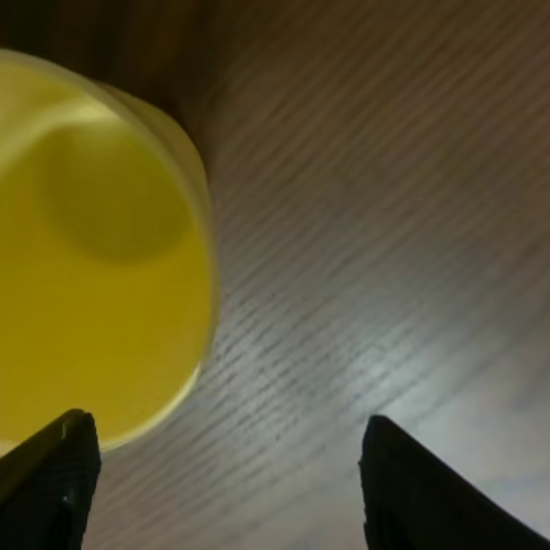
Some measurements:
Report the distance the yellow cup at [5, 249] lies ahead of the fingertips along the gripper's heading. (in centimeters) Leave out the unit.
5.9
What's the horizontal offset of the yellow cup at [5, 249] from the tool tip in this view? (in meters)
left by 0.062
